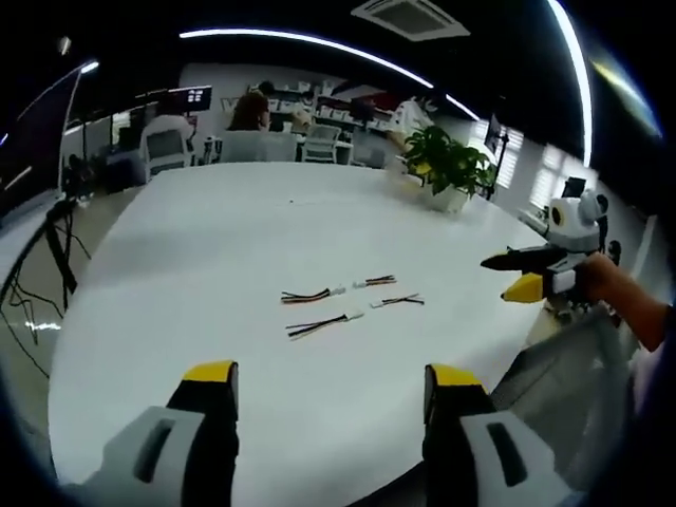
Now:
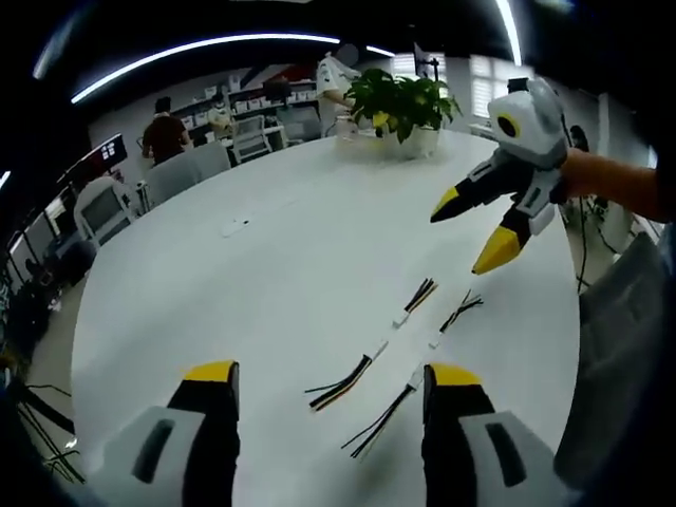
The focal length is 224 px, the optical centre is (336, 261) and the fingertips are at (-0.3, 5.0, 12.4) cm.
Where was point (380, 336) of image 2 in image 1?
[343, 286]
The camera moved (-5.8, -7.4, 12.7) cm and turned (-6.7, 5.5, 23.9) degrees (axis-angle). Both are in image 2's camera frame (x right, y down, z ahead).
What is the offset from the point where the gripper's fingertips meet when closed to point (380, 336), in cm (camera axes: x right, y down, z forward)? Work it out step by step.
Same point in image 1: (343, 286)
Lens distortion: small
With the camera's turn undone = (343, 286) rotated by (6.7, -5.5, -23.9) degrees = (326, 260)
Parallax in y = 260 − 336 = -76 px
Pixels from centre = 260 − 261 = -1 px
Depth = (focal length × move down − pixels from centre × move ahead) / parallax = (224 × (-7.4) − (-1) × 12.7) / (-76) = (-1657.6 − (-12.7)) / (-76) = -1644.9 / (-76) = 21.6 cm
Right of the camera ≈ 4.5 cm
Down from the camera ≈ 7.6 cm
From the fingertips = (right, down, depth) − fingertips = (4.5, 7.6, 21.6) − (-0.3, 5.0, 12.4) = (4.8, 2.6, 9.2) cm
Between the fingers? no
